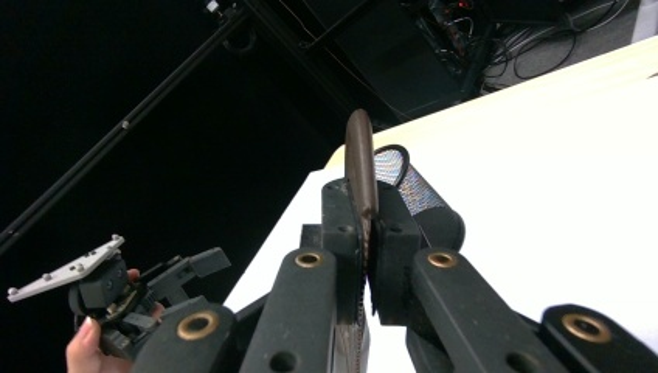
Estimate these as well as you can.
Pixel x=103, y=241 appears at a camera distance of 109.1 centimeters.
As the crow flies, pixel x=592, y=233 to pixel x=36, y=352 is 137.2 centimeters.
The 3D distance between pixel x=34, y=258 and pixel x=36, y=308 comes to 14.9 centimeters.
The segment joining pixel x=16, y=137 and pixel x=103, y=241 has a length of 38.6 centimeters.
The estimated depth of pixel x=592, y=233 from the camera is 23.2 centimeters.
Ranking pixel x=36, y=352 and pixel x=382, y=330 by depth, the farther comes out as pixel x=36, y=352.
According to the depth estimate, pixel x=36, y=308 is 99.7 centimeters from the camera.
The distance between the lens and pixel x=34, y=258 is 99.1 centimeters.
